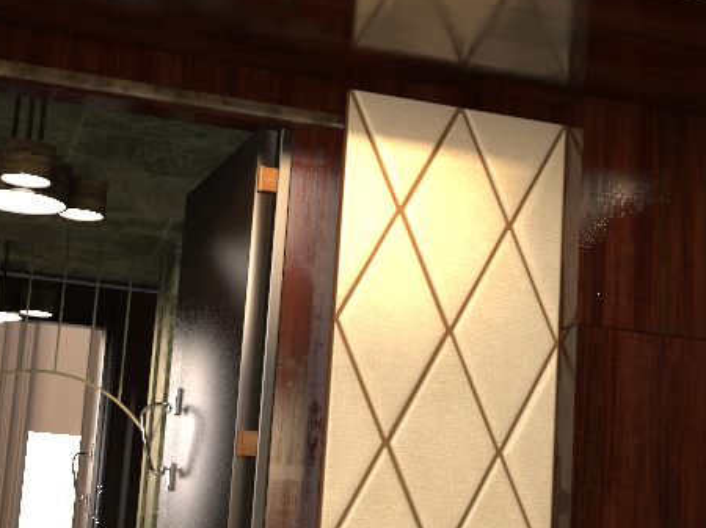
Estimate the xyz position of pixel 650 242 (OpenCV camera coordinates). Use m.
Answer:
(0.77, -0.06, 3.59)

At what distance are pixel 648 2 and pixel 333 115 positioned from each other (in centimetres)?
93

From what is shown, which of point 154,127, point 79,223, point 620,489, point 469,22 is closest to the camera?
point 469,22

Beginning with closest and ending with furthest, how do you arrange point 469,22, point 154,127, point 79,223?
1. point 469,22
2. point 154,127
3. point 79,223

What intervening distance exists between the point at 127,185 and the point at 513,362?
1953 millimetres

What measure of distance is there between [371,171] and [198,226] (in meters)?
0.80

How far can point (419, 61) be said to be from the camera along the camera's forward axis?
11.4 ft

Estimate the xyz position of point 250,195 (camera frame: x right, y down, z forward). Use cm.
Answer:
(-26, -18, 362)

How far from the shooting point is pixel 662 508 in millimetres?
3446

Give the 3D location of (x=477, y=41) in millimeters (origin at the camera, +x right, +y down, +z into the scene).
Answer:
(298, -529, 3324)

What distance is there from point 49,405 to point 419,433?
207 centimetres

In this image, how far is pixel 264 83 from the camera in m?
3.61

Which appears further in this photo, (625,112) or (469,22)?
(625,112)

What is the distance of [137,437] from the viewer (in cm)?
511

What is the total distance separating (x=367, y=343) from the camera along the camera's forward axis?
3.41m

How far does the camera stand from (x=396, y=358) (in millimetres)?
3420

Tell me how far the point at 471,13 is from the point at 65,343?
2.50 m

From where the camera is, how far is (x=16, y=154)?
12.7 ft

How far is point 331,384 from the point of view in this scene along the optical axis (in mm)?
3366

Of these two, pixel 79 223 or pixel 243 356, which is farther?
pixel 79 223

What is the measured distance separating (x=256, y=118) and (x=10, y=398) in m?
1.93

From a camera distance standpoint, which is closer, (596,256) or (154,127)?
(596,256)

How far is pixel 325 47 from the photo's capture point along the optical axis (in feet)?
11.3
